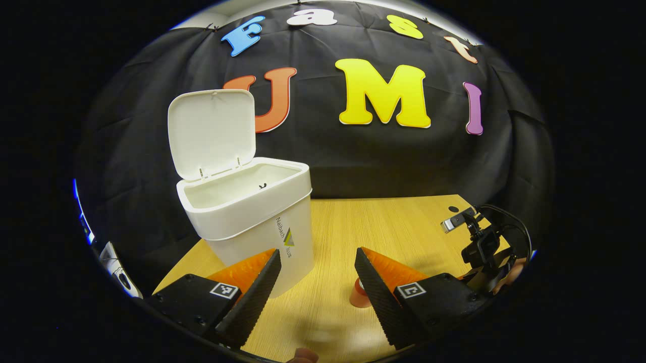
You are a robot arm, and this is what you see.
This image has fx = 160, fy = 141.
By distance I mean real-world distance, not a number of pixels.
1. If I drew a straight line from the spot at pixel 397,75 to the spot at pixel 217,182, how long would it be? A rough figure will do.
65 centimeters
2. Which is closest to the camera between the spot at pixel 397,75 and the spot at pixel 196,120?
the spot at pixel 196,120
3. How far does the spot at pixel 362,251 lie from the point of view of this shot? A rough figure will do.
13 centimeters
